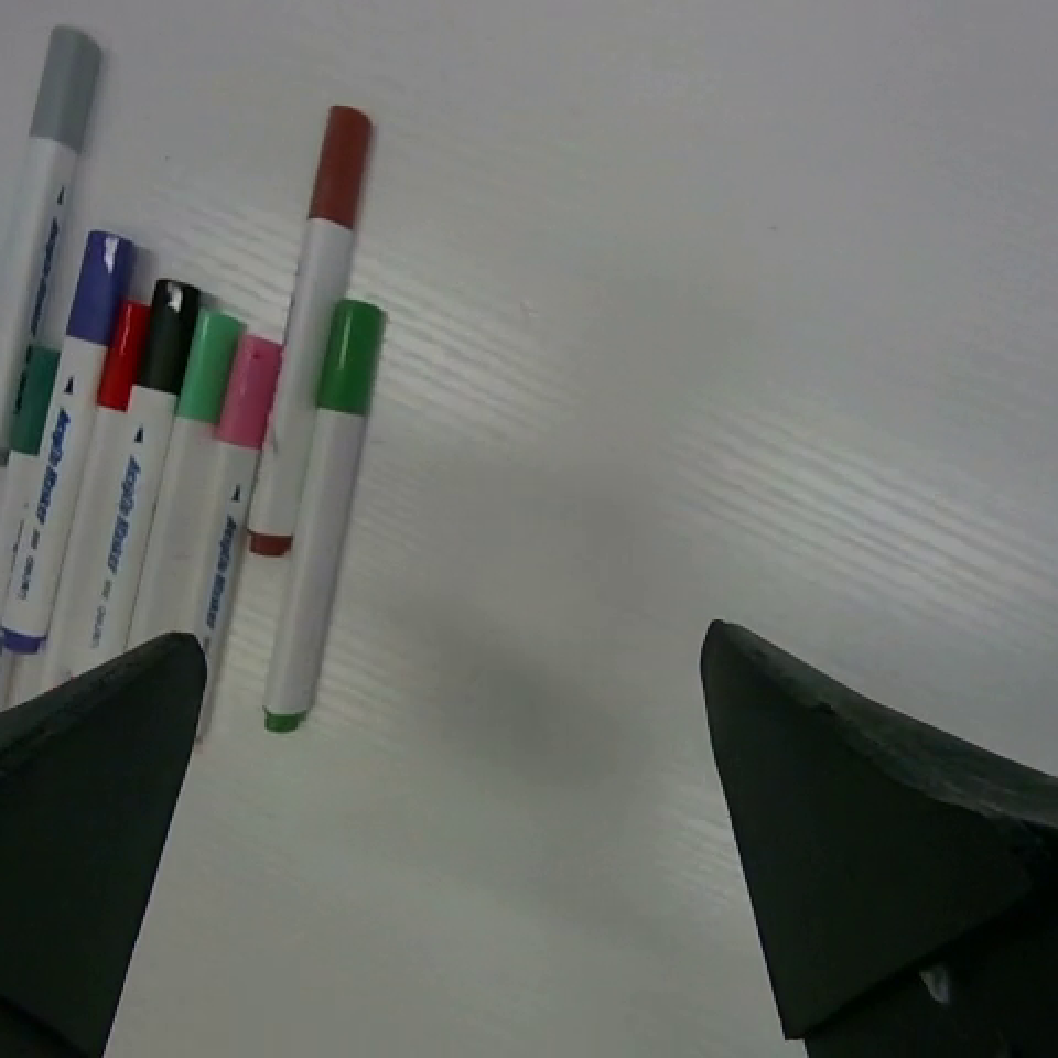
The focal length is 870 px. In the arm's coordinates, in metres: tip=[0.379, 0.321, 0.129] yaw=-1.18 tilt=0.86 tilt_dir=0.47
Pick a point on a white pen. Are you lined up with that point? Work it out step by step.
White pen: at (18, 298)
Going straight down, the gripper lands at: (493, 598)
Offset right in the picture ≈ -0.132 m
Offset up in the picture ≈ 0.086 m
Picture right, in the arm's axes = (cos(yaw), sin(yaw)) = (cos(-1.18), sin(-1.18)) = (0.381, -0.925)
Picture up, in the arm's axes = (-sin(yaw), cos(yaw)) = (0.925, 0.381)
Move = offset right × picture right + offset up × picture up = -0.132 × (0.381, -0.925) + 0.086 × (0.925, 0.381) = (0.029, 0.155) m
New position = tip + move = (0.379, 0.321) + (0.029, 0.155) = (0.408, 0.476) m
Distance to move = √(0.029² + 0.155²) = 0.158 m
Lined up (within 0.02 m)? 0.158 ≥ 0.02, so no
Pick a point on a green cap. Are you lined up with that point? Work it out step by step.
Green cap: at (355, 331)
Going straight down, the gripper lands at: (493, 598)
Offset right in the picture ≈ -0.036 m
Offset up in the picture ≈ 0.073 m
Picture right, in the arm's axes = (cos(yaw), sin(yaw)) = (cos(-1.18), sin(-1.18)) = (0.381, -0.925)
Picture up, in the arm's axes = (-sin(yaw), cos(yaw)) = (0.925, 0.381)
Move = offset right × picture right + offset up × picture up = -0.036 × (0.381, -0.925) + 0.073 × (0.925, 0.381) = (0.054, 0.061) m
New position = tip + move = (0.379, 0.321) + (0.054, 0.061) = (0.433, 0.382) m
Distance to move = √(0.054² + 0.061²) = 0.081 m
Lined up (within 0.02 m)? 0.081 ≥ 0.02, so no
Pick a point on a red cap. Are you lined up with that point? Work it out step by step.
Red cap: at (126, 351)
Going straight down, the gripper lands at: (493, 598)
Offset right in the picture ≈ -0.100 m
Offset up in the picture ≈ 0.069 m
Picture right, in the arm's axes = (cos(yaw), sin(yaw)) = (cos(-1.18), sin(-1.18)) = (0.381, -0.925)
Picture up, in the arm's axes = (-sin(yaw), cos(yaw)) = (0.925, 0.381)
Move = offset right × picture right + offset up × picture up = -0.100 × (0.381, -0.925) + 0.069 × (0.925, 0.381) = (0.026, 0.119) m
New position = tip + move = (0.379, 0.321) + (0.026, 0.119) = (0.405, 0.440) m
Distance to move = √(0.026² + 0.119²) = 0.122 m
Lined up (within 0.02 m)? 0.122 ≥ 0.02, so no
